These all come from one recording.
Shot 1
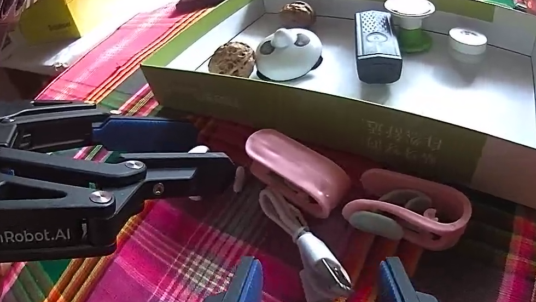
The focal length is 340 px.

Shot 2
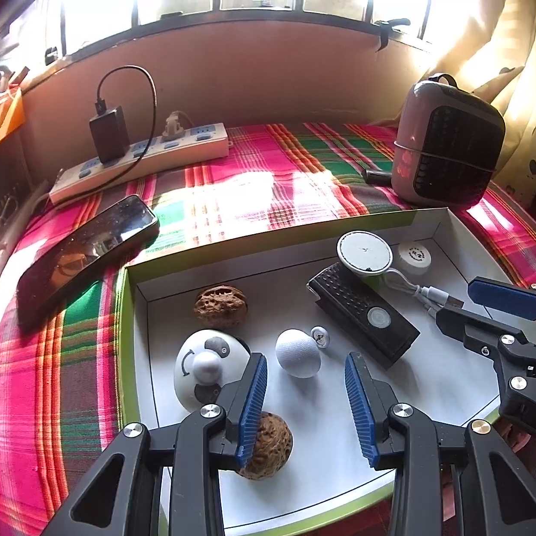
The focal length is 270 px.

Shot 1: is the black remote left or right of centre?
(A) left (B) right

(B) right

